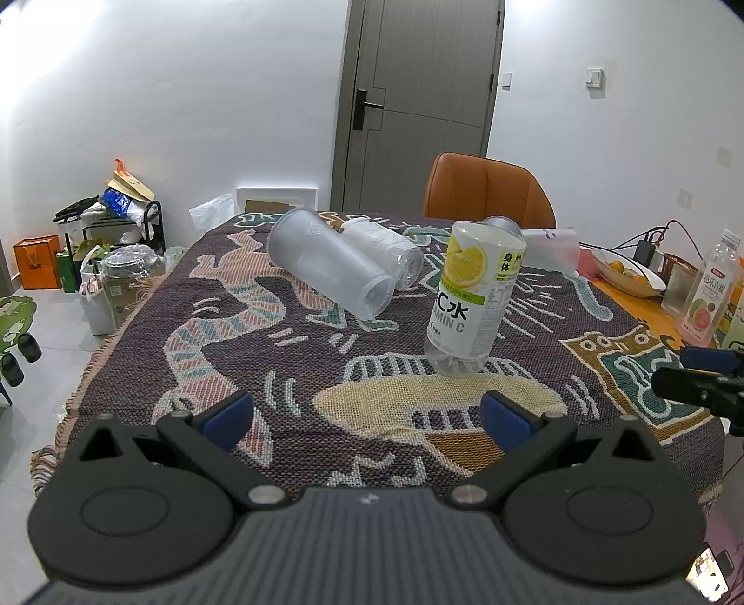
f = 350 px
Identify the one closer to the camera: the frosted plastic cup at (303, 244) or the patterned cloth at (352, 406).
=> patterned cloth
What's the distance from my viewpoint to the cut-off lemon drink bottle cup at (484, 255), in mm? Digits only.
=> 236
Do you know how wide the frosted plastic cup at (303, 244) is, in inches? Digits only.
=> 2.5
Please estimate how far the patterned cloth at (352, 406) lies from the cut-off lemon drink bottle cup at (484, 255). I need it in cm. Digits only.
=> 14.8
